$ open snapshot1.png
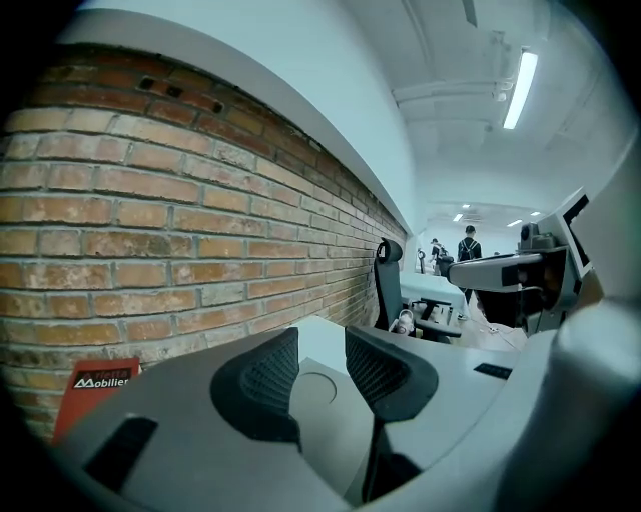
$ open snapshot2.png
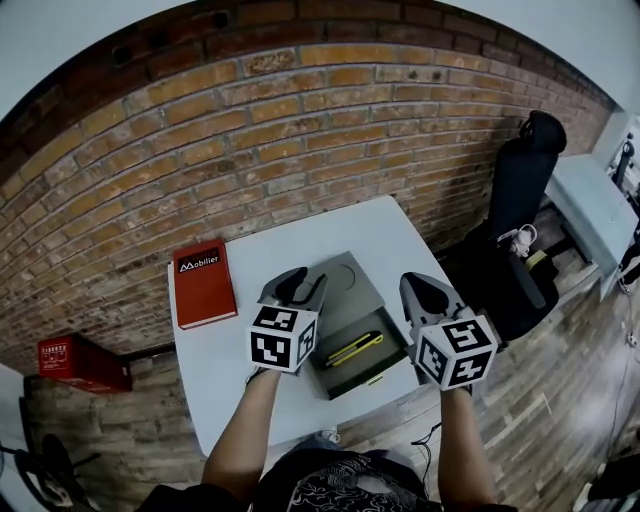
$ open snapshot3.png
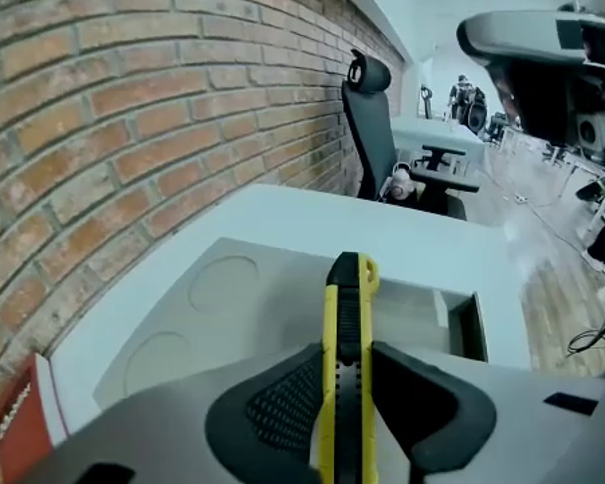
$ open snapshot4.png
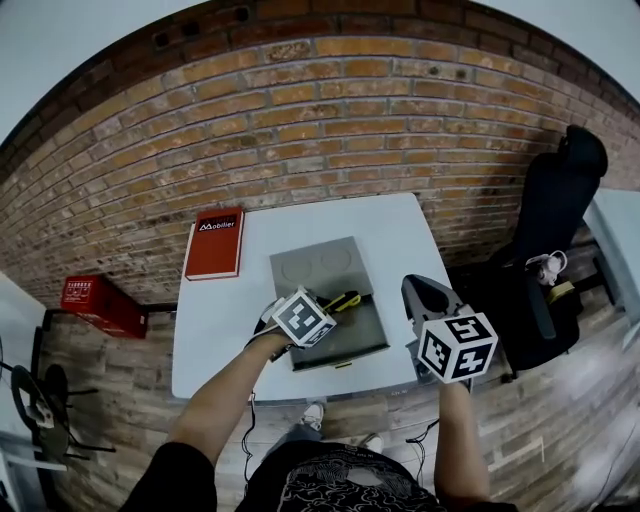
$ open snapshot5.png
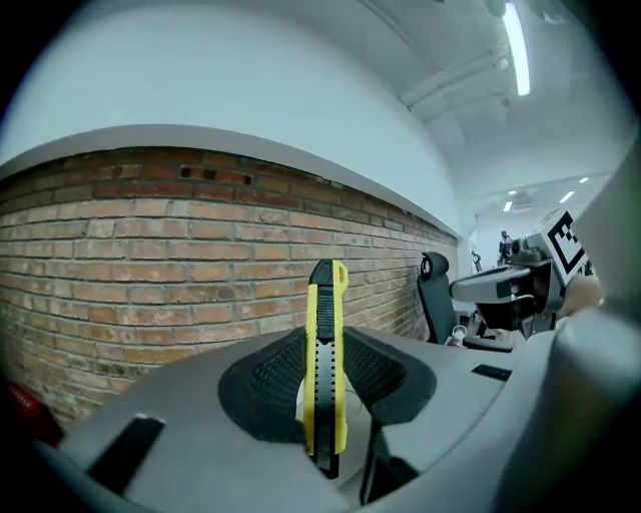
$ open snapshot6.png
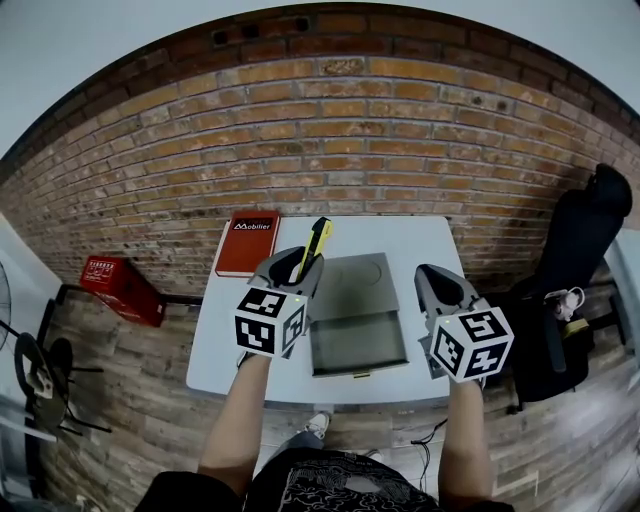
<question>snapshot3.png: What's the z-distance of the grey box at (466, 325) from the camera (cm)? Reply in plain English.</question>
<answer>The camera sees the grey box at (466, 325) at a depth of 15 centimetres.</answer>
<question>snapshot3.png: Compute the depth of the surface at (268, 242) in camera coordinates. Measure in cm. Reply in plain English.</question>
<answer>From where the picture was taken, the surface at (268, 242) is about 33 centimetres away.</answer>
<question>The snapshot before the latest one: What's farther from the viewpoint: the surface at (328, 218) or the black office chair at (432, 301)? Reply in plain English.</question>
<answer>Between the surface at (328, 218) and the black office chair at (432, 301), the more distant from the lens is the black office chair at (432, 301).</answer>
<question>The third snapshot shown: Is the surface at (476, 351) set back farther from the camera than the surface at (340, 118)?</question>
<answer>no</answer>
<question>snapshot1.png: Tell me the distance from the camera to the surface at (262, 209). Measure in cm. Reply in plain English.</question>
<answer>The z-distance from the camera to the surface at (262, 209) is 38 centimetres.</answer>
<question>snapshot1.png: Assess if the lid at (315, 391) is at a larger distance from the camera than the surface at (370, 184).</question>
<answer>no</answer>
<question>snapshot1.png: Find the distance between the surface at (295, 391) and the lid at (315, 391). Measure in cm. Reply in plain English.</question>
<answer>The segment joining the surface at (295, 391) and the lid at (315, 391) has a length of 3 centimetres.</answer>
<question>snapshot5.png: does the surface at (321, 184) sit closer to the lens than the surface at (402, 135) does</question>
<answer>yes</answer>
